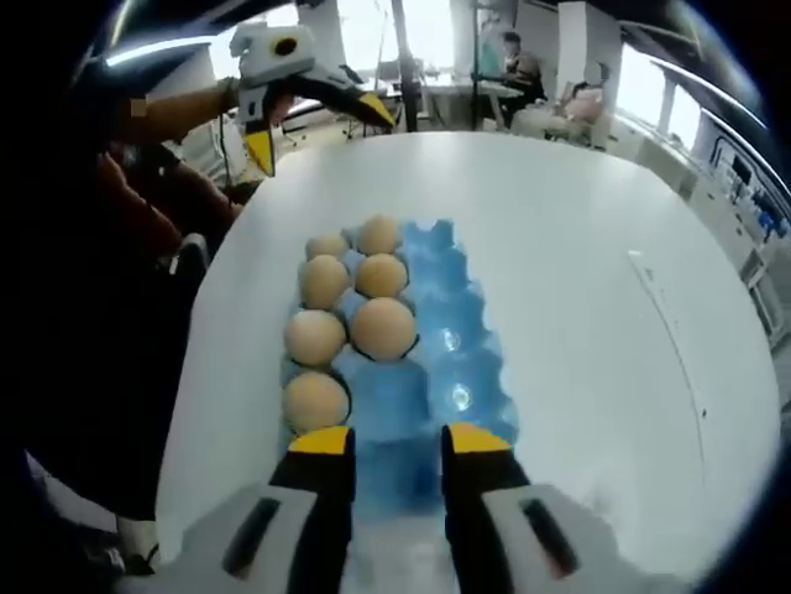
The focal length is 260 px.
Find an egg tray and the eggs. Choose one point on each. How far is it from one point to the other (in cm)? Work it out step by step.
Egg tray: at (457, 334), depth: about 17.7 cm
Eggs: at (384, 326), depth: about 14.9 cm
Difference in the image plane: about 5.0 cm
Depth difference = 17.7 - 14.9 = 2.8 cm
Straight-line distance = sqrt(difference in the image plane^2 + depth difference^2) = sqrt(5.0^2 + 2.8^2) = 5.7 cm
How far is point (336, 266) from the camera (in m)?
0.188
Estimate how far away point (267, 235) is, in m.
0.311
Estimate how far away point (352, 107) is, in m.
0.198
